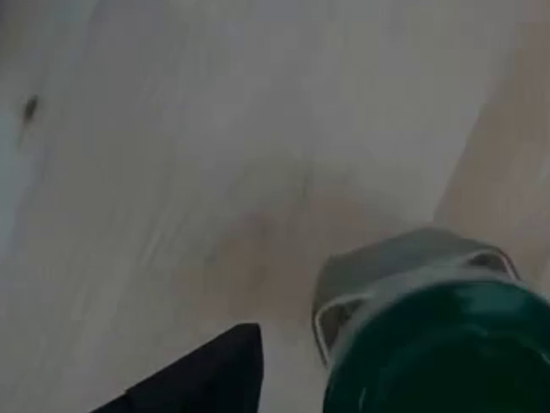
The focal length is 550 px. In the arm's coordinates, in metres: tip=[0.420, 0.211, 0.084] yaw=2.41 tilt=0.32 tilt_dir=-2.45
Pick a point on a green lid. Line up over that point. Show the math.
Green lid: pixel (462, 407)
Where the gripper would land: (409, 341)
Error right in the picture ≈ 0.003 m
Error up in the picture ≈ -0.004 m
Picture right, in the arm's axes = (cos(yaw), sin(yaw)) = (cos(2.41), sin(2.41)) = (-0.744, 0.668)
Picture up, in the arm's axes = (-sin(yaw), cos(yaw)) = (-0.668, -0.744)
Move = error right × picture right + error up × picture up = 0.003 × (-0.744, 0.668) + (-0.004) × (-0.668, -0.744) = (0.000, 0.005) m
Goal = tip + move = (0.420, 0.211) + (0.000, 0.005) = (0.420, 0.216) m
Length of the move = √(0.000² + 0.005²) = 0.005 m
Lined up before moving (within 0.02 m)? 0.005 < 0.02, so yes
